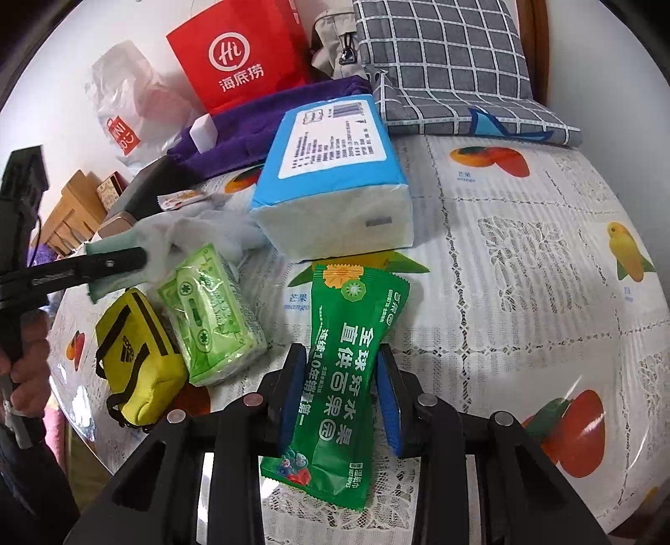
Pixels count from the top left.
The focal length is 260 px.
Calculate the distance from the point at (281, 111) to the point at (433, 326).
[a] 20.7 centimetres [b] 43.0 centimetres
b
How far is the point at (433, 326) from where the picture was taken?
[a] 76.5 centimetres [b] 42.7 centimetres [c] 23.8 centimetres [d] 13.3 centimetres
d
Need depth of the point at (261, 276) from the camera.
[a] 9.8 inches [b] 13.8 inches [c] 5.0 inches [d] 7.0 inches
d
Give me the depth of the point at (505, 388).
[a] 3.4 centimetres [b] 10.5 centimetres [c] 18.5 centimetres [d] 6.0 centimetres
b
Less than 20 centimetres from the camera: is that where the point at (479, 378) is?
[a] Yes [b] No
a
